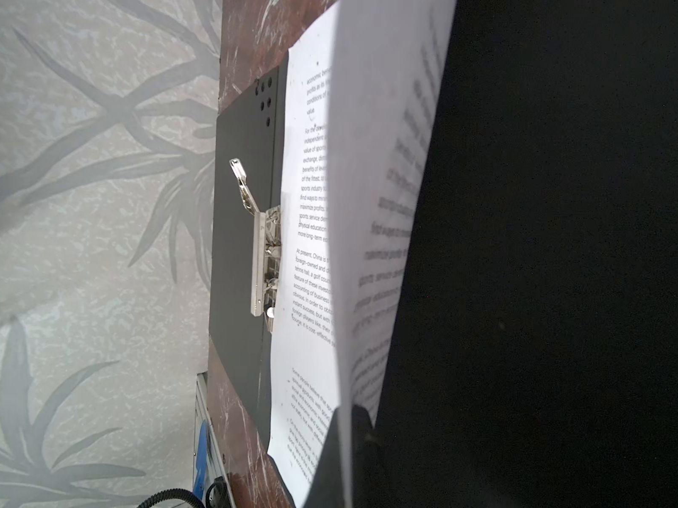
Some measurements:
The distance between the lens and pixel <186, 344> is 56 cm.
The distance between the lens and pixel <412, 358> is 12 cm.
The distance between the lens and pixel <190, 274> is 54 cm.
The distance between the lens and pixel <587, 31> is 7 cm.
The distance between the lens and pixel <548, 49> is 8 cm.
The distance between the lens and pixel <270, 148> is 25 cm.
